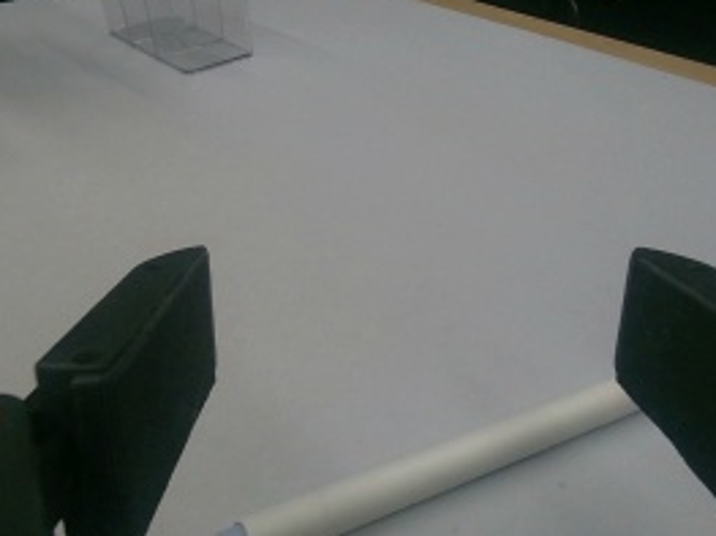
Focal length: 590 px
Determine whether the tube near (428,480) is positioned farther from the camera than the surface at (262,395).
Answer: no
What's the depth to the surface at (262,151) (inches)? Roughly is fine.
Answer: 13 inches
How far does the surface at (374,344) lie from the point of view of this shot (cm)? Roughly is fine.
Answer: 22 centimetres
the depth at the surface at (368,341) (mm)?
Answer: 218 millimetres
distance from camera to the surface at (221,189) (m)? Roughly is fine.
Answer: 0.30 metres
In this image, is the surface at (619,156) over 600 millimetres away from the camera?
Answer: no
